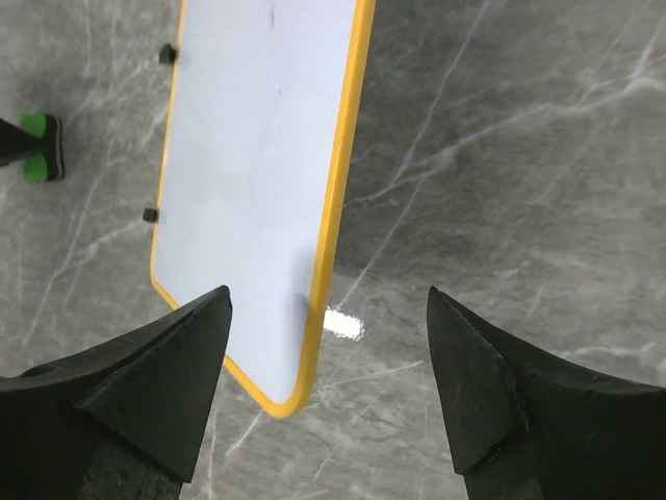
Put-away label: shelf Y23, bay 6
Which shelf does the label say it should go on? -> Shelf Y23
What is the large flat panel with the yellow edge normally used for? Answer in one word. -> Writing
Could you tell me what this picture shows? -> A white board with a yellow border is seen on a grey, white-veined surface between two dark gripper fingers, with a green and black object off to the left.
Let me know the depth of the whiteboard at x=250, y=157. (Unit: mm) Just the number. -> 220
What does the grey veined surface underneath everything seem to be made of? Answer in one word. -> Marble
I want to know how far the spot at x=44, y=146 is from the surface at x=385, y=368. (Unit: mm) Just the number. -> 415
